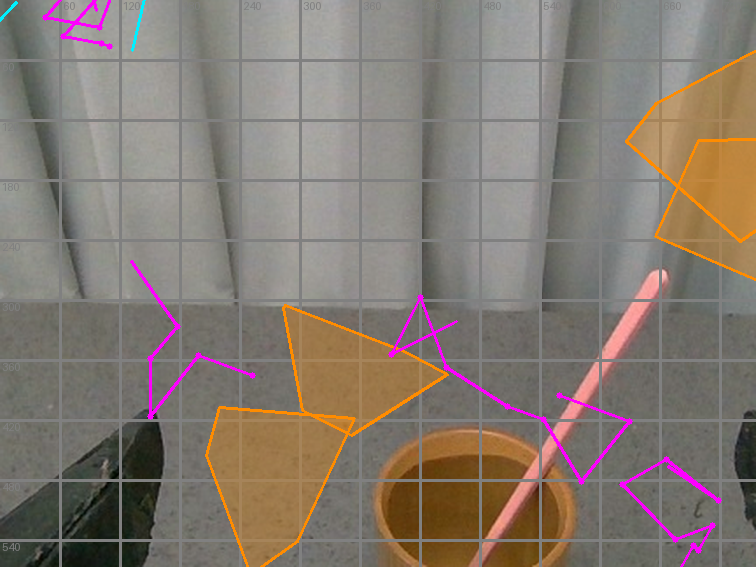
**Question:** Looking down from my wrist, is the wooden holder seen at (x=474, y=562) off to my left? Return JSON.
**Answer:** {"estimate": false}

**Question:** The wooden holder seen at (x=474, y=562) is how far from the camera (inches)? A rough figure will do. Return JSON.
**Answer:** {"estimate_in": 12}

